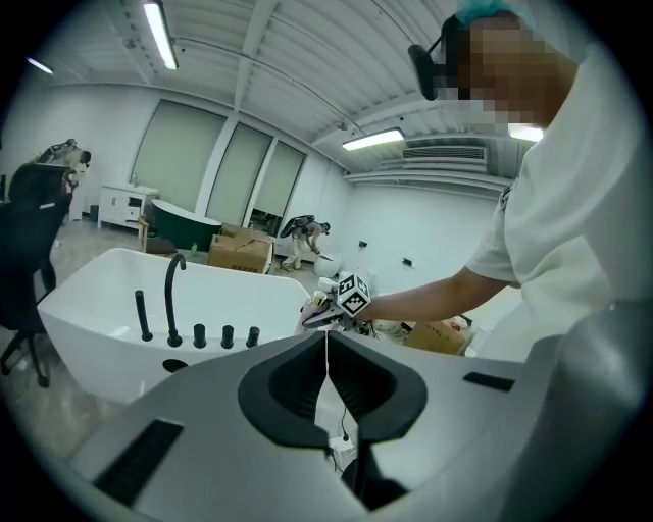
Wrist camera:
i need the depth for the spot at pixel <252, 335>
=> 0.51 m
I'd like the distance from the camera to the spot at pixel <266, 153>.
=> 2.72 m
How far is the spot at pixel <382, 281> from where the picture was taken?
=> 2.95 m
